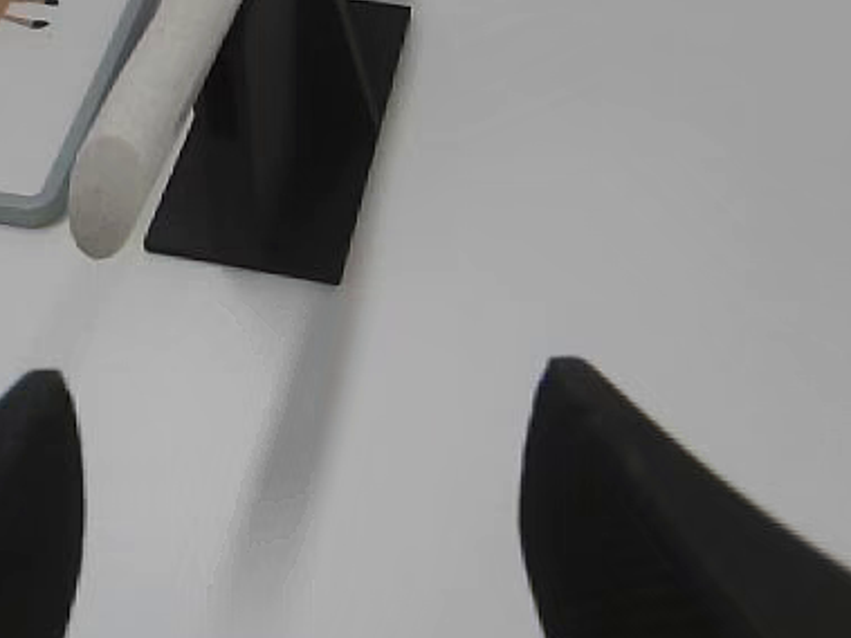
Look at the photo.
From the end effector fingertips to the black stand at x=272, y=169 it is 28 centimeters.
